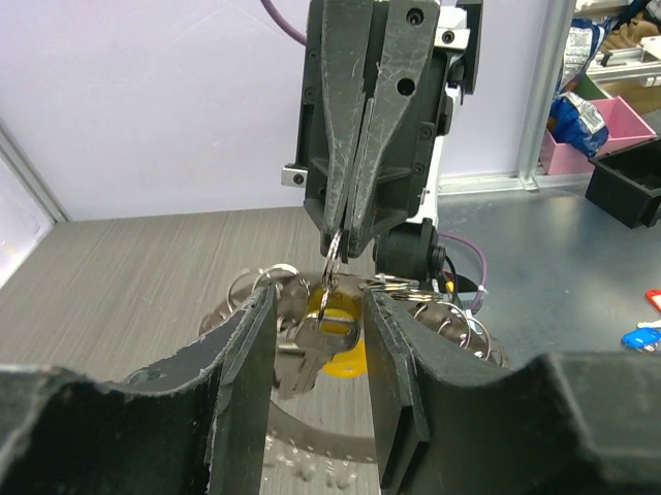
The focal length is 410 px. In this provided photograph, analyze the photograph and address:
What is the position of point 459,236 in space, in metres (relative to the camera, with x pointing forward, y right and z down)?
(0.681, 0.214, -0.022)

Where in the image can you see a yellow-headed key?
(348, 361)

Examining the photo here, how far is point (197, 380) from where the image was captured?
2.55 inches

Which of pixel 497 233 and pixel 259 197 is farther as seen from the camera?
pixel 259 197

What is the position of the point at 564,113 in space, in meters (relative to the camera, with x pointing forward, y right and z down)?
(0.715, 0.415, -0.242)

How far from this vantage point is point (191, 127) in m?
0.76

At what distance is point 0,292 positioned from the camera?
0.74 meters

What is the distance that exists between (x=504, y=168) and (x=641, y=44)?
66.5 cm

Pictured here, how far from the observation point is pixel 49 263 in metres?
0.79

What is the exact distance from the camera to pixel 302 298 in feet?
0.52

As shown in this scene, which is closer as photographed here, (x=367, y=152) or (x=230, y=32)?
(x=367, y=152)

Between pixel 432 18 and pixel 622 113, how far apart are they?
818 mm

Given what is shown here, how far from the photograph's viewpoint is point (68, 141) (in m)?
0.79

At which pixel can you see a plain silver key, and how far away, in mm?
(310,356), 161 mm

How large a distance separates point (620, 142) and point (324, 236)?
0.79 meters

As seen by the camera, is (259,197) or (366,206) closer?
(366,206)

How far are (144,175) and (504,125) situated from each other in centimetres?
71.6

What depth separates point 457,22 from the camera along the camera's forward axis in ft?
0.63

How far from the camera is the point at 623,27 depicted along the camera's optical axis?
1.30 meters
